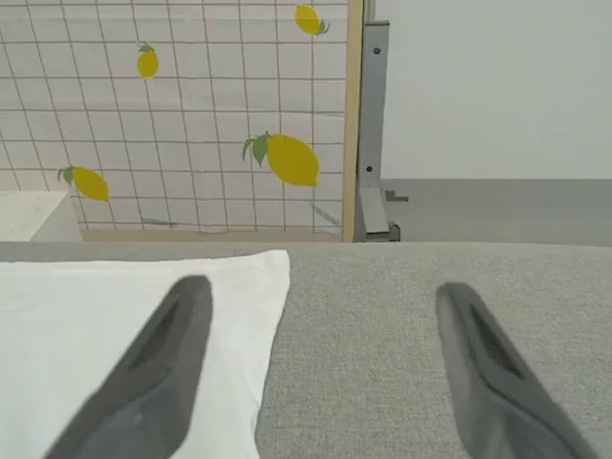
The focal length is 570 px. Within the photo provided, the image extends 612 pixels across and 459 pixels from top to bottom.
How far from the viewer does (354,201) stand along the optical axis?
1.01 m

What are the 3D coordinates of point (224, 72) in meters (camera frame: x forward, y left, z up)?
(0.832, 0.119, 0.229)

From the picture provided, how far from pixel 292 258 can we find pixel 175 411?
31.6cm

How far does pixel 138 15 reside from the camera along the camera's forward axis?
79.2 centimetres

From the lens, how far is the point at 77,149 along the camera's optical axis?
90.6cm

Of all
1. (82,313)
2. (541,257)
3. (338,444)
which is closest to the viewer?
(338,444)

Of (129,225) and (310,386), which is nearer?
(310,386)

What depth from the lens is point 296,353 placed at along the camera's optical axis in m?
0.31

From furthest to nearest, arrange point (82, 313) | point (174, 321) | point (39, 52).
1. point (39, 52)
2. point (82, 313)
3. point (174, 321)

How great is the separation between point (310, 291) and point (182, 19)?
569mm

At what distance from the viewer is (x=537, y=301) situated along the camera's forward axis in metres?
0.36

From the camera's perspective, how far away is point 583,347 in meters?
0.32

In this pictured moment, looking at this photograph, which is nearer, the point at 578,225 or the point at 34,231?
the point at 34,231

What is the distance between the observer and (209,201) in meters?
0.95

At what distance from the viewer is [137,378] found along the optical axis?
83mm

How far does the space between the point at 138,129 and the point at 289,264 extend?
57.7 cm

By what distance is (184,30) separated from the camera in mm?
801

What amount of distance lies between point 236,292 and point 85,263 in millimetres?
113

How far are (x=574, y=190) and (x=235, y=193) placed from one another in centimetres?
73.9

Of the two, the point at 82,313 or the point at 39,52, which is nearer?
the point at 82,313

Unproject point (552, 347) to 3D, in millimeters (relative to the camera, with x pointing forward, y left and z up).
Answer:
(320, -140, -67)

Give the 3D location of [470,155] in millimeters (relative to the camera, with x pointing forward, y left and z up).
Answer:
(1073, -310, 139)

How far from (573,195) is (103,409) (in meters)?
1.27
